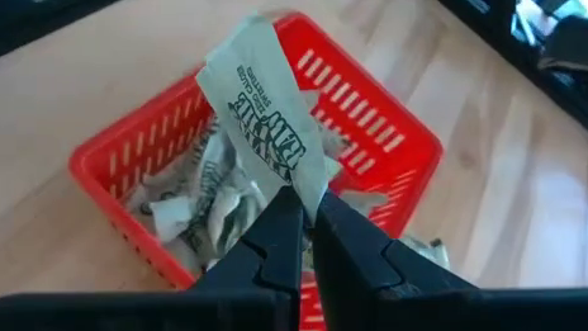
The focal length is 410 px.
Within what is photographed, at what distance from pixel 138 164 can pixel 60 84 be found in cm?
7.6

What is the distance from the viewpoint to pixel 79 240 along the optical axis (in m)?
0.18

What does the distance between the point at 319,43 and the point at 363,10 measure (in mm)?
164

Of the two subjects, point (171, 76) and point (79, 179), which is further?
point (171, 76)

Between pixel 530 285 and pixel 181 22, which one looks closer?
pixel 181 22

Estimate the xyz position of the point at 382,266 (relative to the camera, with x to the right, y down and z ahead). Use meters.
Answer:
(0.014, 0.016, 0.069)

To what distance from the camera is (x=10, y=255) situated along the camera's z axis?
0.16m

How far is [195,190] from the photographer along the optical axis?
0.17m

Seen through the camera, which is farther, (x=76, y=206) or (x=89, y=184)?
(x=76, y=206)

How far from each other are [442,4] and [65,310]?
0.48 m

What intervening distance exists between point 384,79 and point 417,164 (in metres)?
0.12

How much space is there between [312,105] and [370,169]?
2.04 inches

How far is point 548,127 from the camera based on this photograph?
0.41 metres

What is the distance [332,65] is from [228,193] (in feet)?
0.33

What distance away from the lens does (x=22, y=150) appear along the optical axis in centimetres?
18.1

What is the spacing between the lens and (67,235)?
175mm

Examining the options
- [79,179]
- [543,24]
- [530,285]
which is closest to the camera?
[79,179]

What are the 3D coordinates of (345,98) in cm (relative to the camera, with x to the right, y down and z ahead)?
(2.9, -3.8, 23.3)

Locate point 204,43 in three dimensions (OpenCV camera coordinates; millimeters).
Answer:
(-58, -78, 260)

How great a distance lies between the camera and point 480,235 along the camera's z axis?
29.5 cm

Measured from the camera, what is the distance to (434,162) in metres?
0.22

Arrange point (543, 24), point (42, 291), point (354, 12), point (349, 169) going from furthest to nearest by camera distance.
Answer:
1. point (543, 24)
2. point (354, 12)
3. point (349, 169)
4. point (42, 291)

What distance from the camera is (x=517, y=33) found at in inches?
16.77
